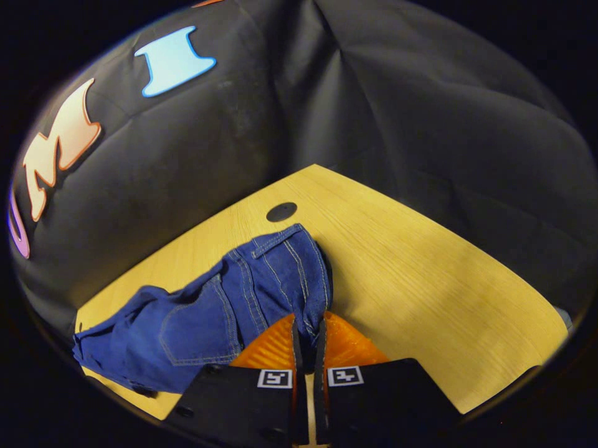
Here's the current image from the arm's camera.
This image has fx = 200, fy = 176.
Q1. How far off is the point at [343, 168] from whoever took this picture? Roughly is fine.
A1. about 0.55m

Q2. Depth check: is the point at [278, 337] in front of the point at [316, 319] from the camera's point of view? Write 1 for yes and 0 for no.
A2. 1

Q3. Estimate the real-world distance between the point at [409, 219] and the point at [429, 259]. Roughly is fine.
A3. about 0.07m

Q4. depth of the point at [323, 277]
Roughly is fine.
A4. about 0.16m

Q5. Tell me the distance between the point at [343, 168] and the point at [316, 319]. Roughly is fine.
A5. about 0.51m

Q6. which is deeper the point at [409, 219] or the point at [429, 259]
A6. the point at [409, 219]

